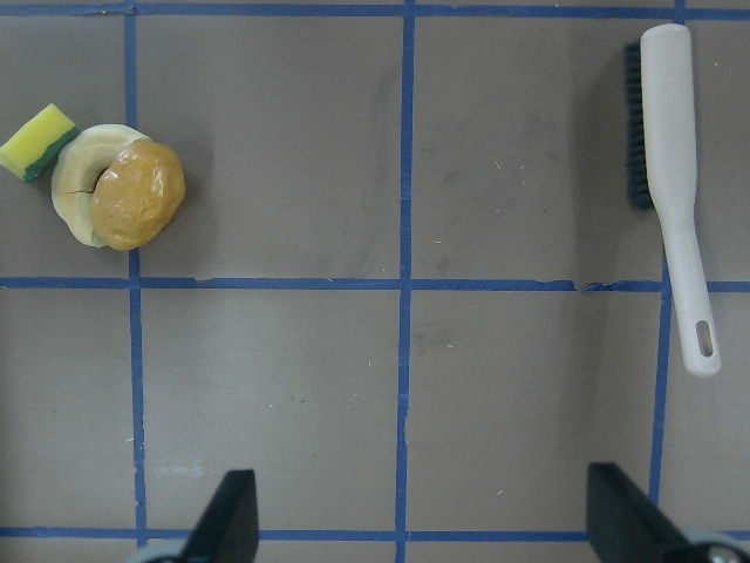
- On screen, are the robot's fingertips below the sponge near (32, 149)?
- yes
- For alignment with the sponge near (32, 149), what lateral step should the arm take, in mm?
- left: 292mm
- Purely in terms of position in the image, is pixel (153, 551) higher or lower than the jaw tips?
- lower
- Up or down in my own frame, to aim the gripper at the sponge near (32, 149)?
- up
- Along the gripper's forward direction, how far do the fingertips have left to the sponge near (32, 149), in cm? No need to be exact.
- 29cm
